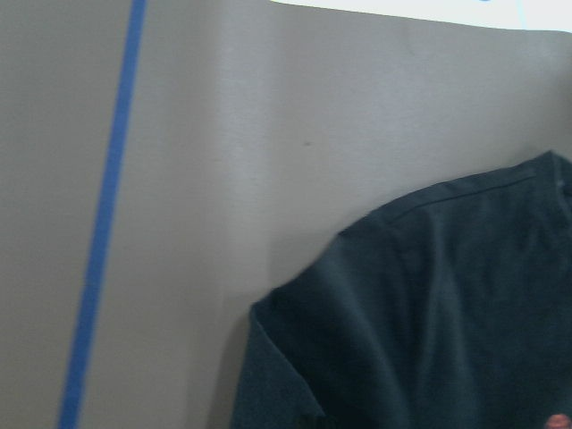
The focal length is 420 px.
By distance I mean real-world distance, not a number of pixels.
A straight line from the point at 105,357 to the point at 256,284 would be 8.6 cm long.
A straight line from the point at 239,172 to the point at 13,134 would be 13.4 cm long.
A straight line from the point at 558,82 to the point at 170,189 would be 29.8 cm long.
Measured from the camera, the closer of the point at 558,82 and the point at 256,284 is the point at 256,284.
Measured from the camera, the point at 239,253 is 23.9 cm away.
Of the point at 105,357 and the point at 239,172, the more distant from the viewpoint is the point at 239,172.
